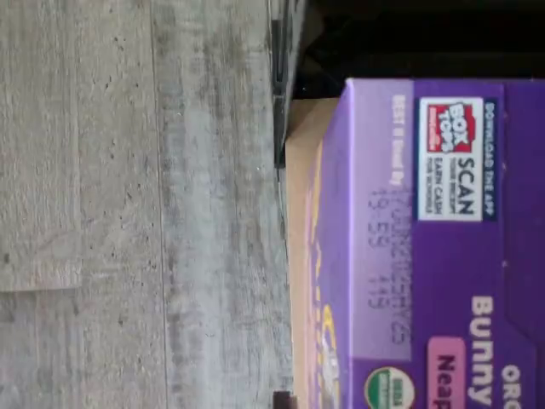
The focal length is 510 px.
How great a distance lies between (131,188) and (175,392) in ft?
0.491

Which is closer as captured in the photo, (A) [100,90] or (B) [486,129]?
(B) [486,129]

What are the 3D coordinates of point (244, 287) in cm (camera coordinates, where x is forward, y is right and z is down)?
(37.5, -2.6, 5.4)

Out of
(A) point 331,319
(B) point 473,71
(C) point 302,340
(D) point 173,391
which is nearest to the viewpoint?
(A) point 331,319

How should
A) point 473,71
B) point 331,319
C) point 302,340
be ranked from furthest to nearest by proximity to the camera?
point 302,340, point 473,71, point 331,319

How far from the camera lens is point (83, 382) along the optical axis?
367 millimetres

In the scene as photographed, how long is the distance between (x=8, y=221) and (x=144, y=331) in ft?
0.409

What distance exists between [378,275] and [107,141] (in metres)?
0.315

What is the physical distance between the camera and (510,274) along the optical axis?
0.102 metres

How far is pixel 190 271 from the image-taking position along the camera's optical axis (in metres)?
0.374

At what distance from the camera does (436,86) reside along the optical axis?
0.339 feet

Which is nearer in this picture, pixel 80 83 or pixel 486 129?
pixel 486 129

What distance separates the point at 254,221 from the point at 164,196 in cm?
6.8

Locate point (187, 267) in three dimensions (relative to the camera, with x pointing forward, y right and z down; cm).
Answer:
(37.4, -6.7, 3.9)

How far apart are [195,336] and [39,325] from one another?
0.361ft

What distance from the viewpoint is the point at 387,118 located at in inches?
4.08

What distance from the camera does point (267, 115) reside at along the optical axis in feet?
1.253

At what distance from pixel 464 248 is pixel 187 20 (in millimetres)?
333

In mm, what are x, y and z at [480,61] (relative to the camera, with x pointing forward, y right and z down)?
(254, 99, -75)

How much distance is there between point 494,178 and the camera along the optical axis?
0.103 m

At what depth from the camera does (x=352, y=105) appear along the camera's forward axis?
105mm

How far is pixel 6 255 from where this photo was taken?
36.9cm

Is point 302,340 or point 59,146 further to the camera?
point 59,146
